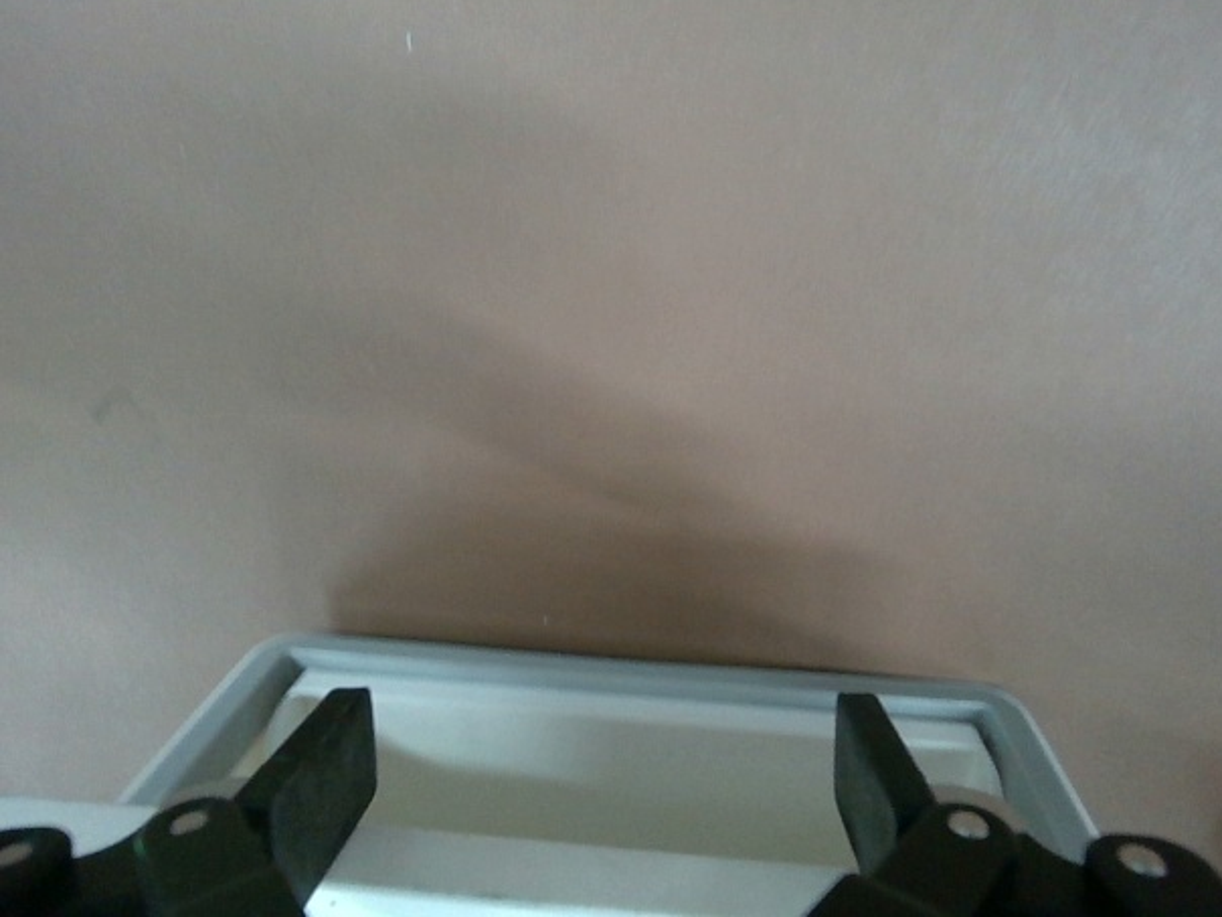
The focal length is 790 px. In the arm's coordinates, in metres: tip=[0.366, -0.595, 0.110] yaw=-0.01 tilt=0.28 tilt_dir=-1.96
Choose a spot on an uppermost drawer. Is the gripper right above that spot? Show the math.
Uppermost drawer: pixel (648, 707)
Where the gripper would land: (658, 502)
Gap right in the image ~ -0.003 m
Gap up in the image ~ -0.071 m
Image right, in the arm's axes = (cos(yaw), sin(yaw)) = (cos(-0.01), sin(-0.01)) = (1.000, -0.010)
Image up, in the arm's axes = (-sin(yaw), cos(yaw)) = (0.010, 1.000)
Move = gap right * image right + gap up * image up = -0.003 * (1.000, -0.010) + (-0.071) * (0.010, 1.000) = (-0.004, -0.071) m
Goal = tip + move = (0.366, -0.595) + (-0.004, -0.071) = (0.362, -0.666) m
Length of the move = sqrt((-0.004)**2 + (-0.071)**2) = 0.071 m
Lined up (within 0.02 m)? 0.071 >= 0.02, so no
